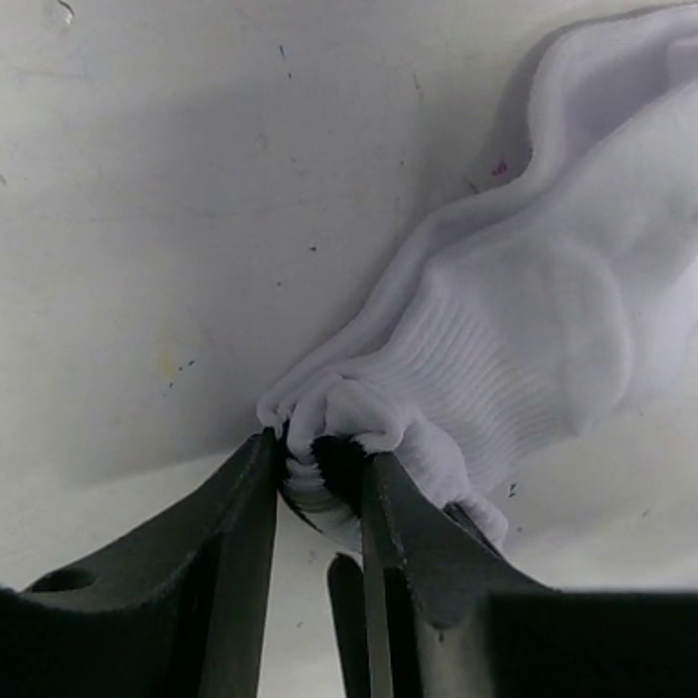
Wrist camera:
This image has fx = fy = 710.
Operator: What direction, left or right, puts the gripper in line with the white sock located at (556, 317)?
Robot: Right.
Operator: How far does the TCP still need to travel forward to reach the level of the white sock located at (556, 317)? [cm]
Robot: About 3.3 cm.
